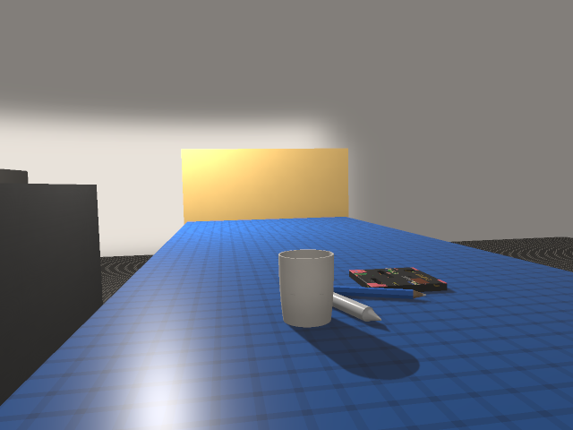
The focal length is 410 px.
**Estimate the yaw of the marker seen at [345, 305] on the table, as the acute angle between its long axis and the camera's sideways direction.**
63°

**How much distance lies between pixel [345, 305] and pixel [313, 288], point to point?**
5.3 centimeters

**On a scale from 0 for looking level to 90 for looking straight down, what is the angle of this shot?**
4°

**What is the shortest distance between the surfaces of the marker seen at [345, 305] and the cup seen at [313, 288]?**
1.4 centimeters

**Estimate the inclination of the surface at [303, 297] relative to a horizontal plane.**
87°

